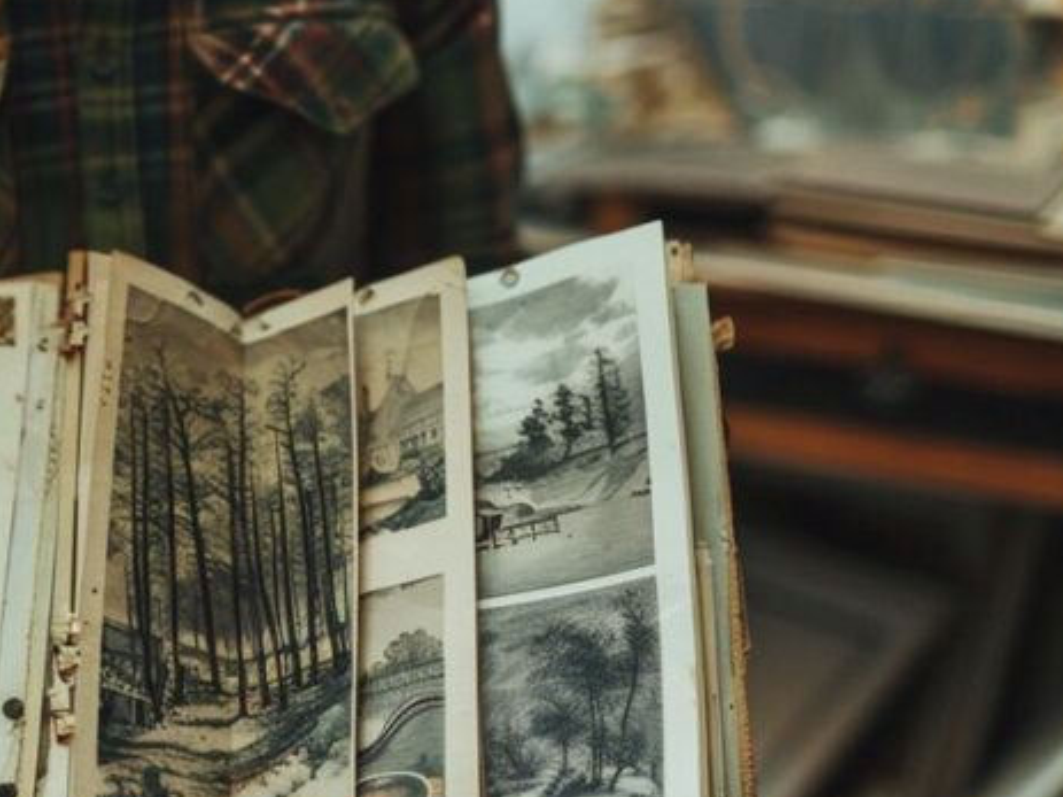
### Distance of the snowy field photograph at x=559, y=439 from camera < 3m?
yes

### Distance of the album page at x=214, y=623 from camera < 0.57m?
no

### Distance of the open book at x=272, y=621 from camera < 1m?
no

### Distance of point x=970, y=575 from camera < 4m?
yes

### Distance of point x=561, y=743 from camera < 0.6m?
no

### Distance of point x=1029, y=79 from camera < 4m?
yes

